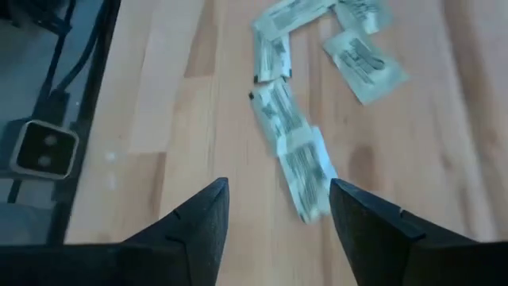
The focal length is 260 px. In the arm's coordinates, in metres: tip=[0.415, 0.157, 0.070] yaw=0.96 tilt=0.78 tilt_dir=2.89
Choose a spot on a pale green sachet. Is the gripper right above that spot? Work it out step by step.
Pale green sachet: at (375, 75)
Going straight down, the gripper lands at: (310, 206)
Error right in the picture ≈ 0.052 m
Error up in the picture ≈ 0.090 m
Picture right, in the arm's axes = (cos(yaw), sin(yaw)) = (cos(0.96), sin(0.96)) = (0.574, 0.819)
Picture up, in the arm's axes = (-sin(yaw), cos(yaw)) = (-0.819, 0.574)
Move = error right × picture right + error up × picture up = 0.052 × (0.574, 0.819) + 0.090 × (-0.819, 0.574) = (-0.044, 0.094) m
Goal = tip + move = (0.415, 0.157) + (-0.044, 0.094) = (0.371, 0.251) m
Distance to move = √((-0.044)² + 0.094²) = 0.104 m
Lined up (within 0.02 m)? 0.104 ≥ 0.02, so no
